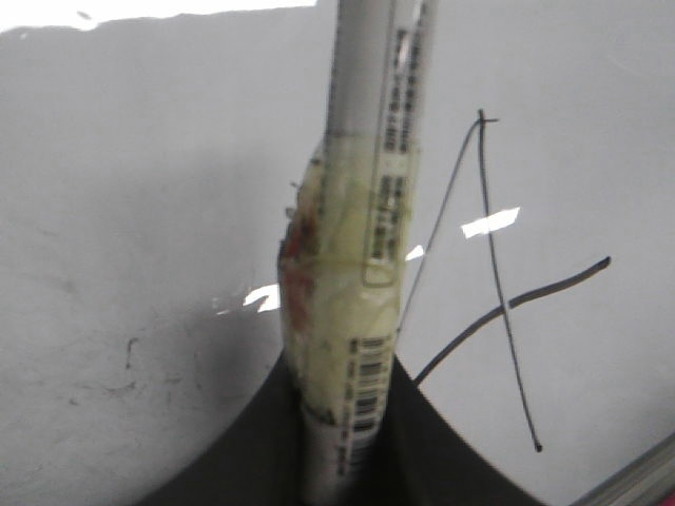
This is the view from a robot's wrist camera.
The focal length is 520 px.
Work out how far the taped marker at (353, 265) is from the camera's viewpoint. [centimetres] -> I'd estimate 6.8 cm.
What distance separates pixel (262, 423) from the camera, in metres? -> That's 0.079 m.
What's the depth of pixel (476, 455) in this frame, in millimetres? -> Depth: 73 mm.
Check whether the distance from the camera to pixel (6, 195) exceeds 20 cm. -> No.
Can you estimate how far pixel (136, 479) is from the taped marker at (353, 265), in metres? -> Around 0.091 m.
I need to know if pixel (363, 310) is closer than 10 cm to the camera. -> Yes.
